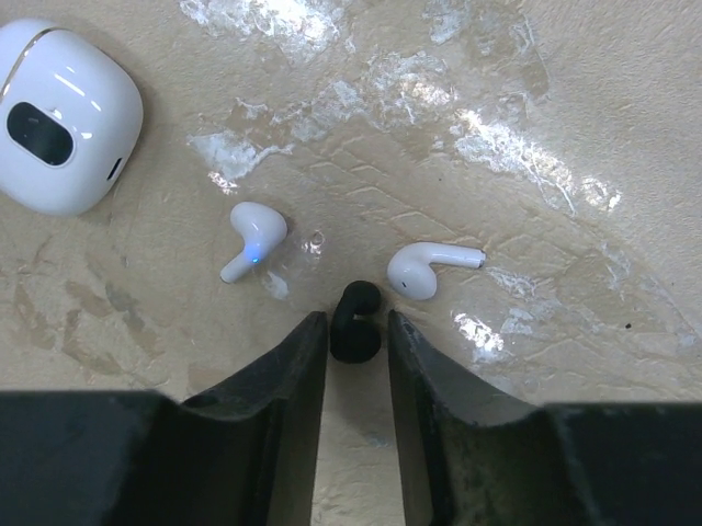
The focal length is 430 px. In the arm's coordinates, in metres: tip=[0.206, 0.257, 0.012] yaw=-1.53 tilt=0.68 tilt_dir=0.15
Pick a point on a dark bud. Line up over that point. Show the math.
Dark bud: pixel (357, 322)
Going straight down, the gripper lands at: (355, 321)
Offset right in the picture ≈ 0.000 m
Offset up in the picture ≈ 0.000 m
Picture right, in the arm's axes = (cos(yaw), sin(yaw)) = (cos(-1.53), sin(-1.53)) = (0.041, -0.999)
Picture up, in the arm's axes = (-sin(yaw), cos(yaw)) = (0.999, 0.041)
Move = offset right × picture right + offset up × picture up = 0.000 × (0.041, -0.999) + 0.000 × (0.999, 0.041) = (0.000, 0.000) m
Target = tip + move = (0.206, 0.257) + (0.000, 0.000) = (0.206, 0.257) m
Distance to move = √(0.000² + 0.000²) = 0.000 m
Lined up already (within 0.02 m)? 0.000 < 0.02, so yes
